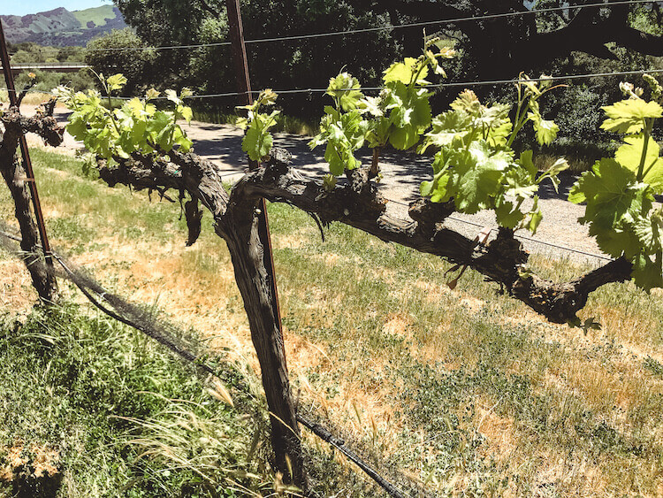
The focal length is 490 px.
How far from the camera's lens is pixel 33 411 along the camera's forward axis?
3.86 metres

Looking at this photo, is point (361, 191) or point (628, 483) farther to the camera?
point (628, 483)

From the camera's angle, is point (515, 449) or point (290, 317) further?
point (290, 317)

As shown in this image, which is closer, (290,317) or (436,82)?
(290,317)

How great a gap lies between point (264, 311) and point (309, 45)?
58.1 feet

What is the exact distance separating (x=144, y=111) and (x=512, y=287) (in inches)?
95.7

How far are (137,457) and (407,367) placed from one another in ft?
8.46

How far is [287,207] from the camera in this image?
1015 cm

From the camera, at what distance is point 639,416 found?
13.8ft

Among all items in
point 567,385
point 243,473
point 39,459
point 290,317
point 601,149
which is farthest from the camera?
point 601,149

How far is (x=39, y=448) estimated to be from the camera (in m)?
3.67

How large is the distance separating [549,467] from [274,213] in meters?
6.86

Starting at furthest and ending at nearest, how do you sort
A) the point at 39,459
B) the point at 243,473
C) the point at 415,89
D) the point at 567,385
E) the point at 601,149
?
the point at 601,149 > the point at 567,385 > the point at 39,459 > the point at 243,473 > the point at 415,89

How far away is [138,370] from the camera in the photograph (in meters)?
4.16

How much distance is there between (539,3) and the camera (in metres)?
18.2

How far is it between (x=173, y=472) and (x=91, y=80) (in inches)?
1228

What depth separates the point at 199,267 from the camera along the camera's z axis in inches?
268

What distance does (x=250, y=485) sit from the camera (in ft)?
10.4

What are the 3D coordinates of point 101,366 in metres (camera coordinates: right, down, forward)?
(-2.02, 1.03, 4.27)

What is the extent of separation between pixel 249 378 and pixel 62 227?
597 centimetres

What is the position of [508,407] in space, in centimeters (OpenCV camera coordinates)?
(154, 138, 424)

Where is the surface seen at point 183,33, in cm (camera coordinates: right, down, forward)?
(-624, -909, 2055)

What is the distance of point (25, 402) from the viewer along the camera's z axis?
392cm
